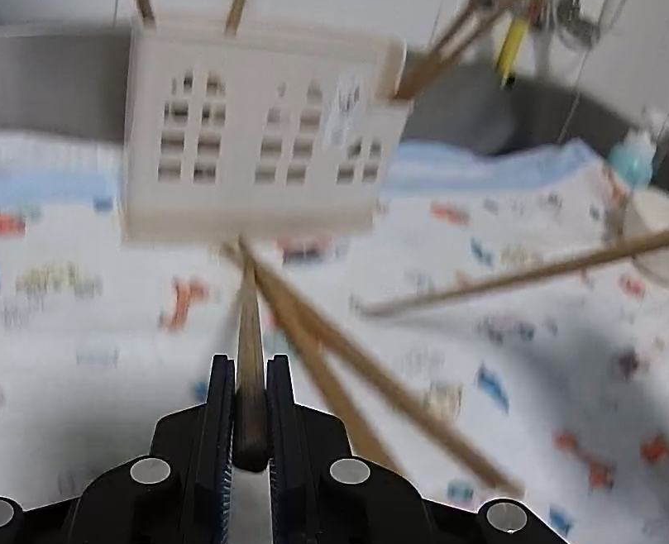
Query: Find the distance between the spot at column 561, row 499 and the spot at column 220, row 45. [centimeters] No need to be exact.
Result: Approximately 32 cm.
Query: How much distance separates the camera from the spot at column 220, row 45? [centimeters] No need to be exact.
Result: Approximately 25 cm.
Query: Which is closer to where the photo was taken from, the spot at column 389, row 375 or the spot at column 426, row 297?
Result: The spot at column 389, row 375.
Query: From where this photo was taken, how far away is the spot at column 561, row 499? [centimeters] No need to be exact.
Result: Approximately 25 cm.
